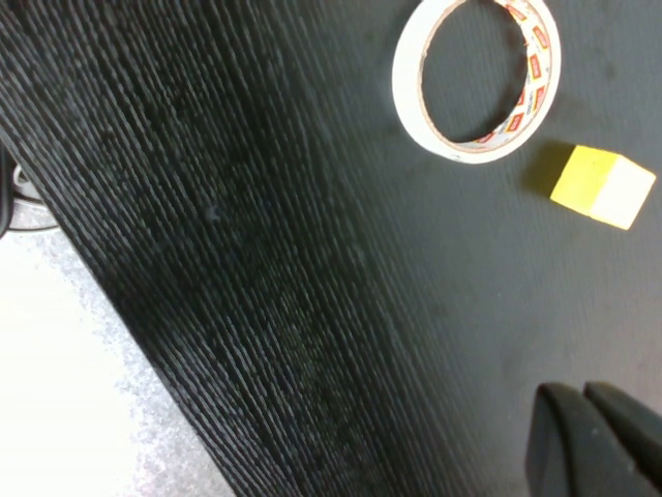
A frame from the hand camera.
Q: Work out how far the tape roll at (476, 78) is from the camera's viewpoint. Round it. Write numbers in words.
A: Thirty-eight centimetres.
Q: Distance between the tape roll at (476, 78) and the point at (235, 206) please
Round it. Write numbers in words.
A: Seventeen centimetres.
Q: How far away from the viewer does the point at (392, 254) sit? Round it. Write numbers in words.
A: Thirty-eight centimetres.
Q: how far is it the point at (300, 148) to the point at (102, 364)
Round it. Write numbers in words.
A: Eighty-one centimetres.
